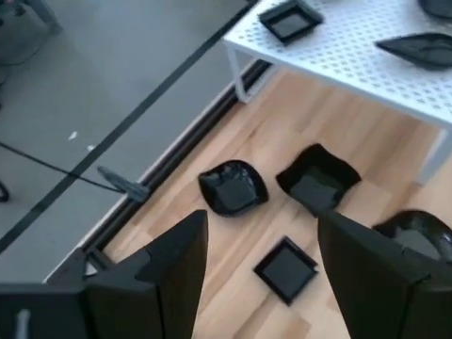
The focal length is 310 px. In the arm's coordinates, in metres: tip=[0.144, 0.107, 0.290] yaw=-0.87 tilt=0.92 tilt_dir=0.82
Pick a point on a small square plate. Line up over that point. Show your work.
Small square plate: pixel (285, 269)
Going straight down, the gripper lands at: (289, 322)
Gap right in the picture ≈ 0.000 m
Gap up in the picture ≈ 0.057 m
Picture right, in the arm's axes = (cos(yaw), sin(yaw)) = (cos(-0.87), sin(-0.87)) = (0.645, -0.764)
Picture up, in the arm's axes = (-sin(yaw), cos(yaw)) = (0.764, 0.645)
Move = gap right × picture right + gap up × picture up = 0.000 × (0.645, -0.764) + 0.057 × (0.764, 0.645) = (0.044, 0.037) m
Goal = tip + move = (0.144, 0.107) + (0.044, 0.037) = (0.188, 0.144) m
Length of the move = √(0.044² + 0.037²) = 0.057 m
Lined up already (within 0.02 m)? 0.057 ≥ 0.02, so no
